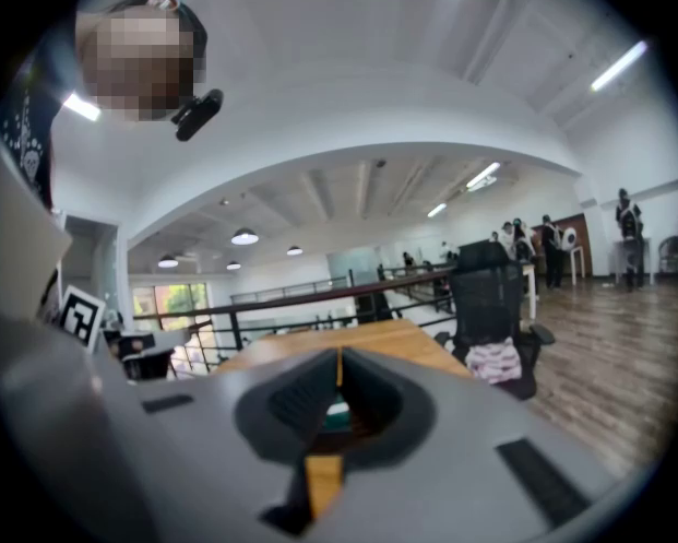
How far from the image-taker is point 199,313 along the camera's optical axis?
4.608 ft

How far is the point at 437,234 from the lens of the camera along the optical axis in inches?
236.37

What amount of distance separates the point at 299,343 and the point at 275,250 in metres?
6.854

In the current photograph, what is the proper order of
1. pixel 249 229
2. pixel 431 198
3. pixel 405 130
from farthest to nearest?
pixel 431 198
pixel 249 229
pixel 405 130

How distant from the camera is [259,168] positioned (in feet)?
4.157

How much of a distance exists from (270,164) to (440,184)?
527.7cm

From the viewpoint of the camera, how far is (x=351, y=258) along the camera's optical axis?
7.525 m

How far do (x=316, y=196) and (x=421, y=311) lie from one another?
435.1cm

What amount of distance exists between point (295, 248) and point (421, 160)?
5.141m

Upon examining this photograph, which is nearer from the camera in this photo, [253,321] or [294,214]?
[294,214]

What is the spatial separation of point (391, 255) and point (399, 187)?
2735 mm

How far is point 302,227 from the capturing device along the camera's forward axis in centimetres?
702.4

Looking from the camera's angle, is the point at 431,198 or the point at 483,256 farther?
the point at 431,198

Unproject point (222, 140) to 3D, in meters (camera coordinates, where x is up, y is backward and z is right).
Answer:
(1.496, -1.339, -1.346)

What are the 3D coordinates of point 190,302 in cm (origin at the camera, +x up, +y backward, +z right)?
(-134.0, -560.2, -635.2)

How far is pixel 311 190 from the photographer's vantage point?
14.683ft

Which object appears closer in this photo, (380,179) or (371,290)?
(371,290)

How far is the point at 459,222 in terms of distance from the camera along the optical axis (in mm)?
5228

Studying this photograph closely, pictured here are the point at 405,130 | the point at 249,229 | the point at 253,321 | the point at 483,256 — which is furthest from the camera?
the point at 253,321

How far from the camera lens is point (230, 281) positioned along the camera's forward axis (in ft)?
23.680

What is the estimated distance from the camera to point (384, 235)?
262.99 inches

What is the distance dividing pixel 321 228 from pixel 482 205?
612.0 centimetres

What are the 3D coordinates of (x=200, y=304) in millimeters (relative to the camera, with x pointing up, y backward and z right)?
(-1506, -6086, -6246)
